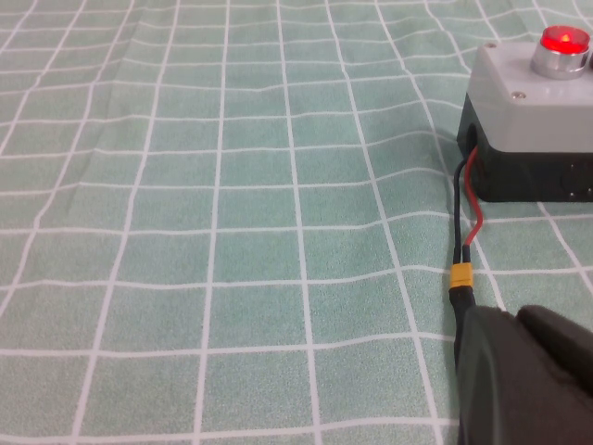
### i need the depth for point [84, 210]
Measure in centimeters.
34.7

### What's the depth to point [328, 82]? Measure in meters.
0.446

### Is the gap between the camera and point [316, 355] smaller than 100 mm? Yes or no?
no

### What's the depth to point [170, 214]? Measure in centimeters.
33.9

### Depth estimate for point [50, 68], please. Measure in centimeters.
49.0

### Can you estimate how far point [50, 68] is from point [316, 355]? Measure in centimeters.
37.7

